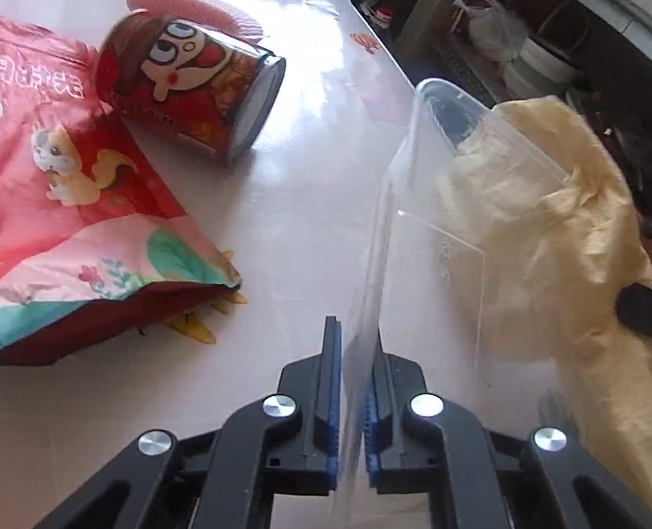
Identify whichever of the point at (138, 51) and the point at (347, 116) lies farther from the camera. Answer: point at (347, 116)
Report the depth value at the point at (621, 230). Answer in centimetres. Answer: 13.7
Could you estimate how far the point at (6, 232) is from the camera, in centimetres? Answer: 10.5
Distance of the point at (189, 502) relative to the point at (6, 232), in centimetres? Answer: 10.8
